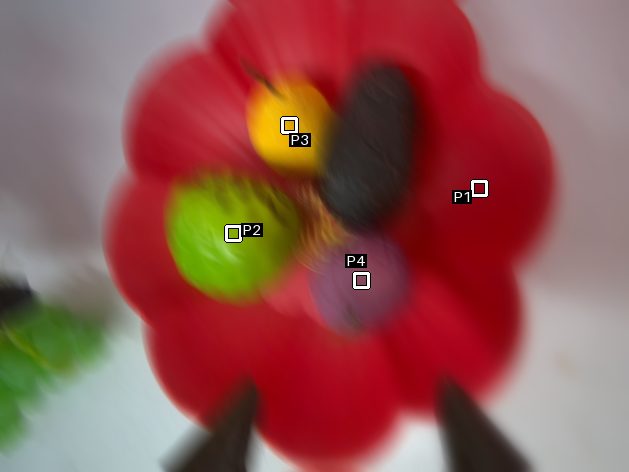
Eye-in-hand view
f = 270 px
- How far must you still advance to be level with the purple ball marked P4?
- The purple ball marked P4: 5.2 cm.
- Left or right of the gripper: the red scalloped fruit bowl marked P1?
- Should be right.
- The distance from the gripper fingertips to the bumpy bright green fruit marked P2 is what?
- My estimate: 8.7 cm.
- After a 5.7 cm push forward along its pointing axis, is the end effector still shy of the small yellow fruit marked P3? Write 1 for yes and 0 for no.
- 1
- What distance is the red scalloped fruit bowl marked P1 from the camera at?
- That's 15.3 cm.
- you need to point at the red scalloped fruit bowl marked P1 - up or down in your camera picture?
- Up, as the camera sees it.
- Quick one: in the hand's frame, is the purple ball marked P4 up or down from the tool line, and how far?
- Should be 0.9 cm up.
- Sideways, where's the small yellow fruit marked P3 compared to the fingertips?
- From here, 3.2 cm left.
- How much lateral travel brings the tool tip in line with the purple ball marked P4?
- Roughly 0.7 cm right for the purple ball marked P4.
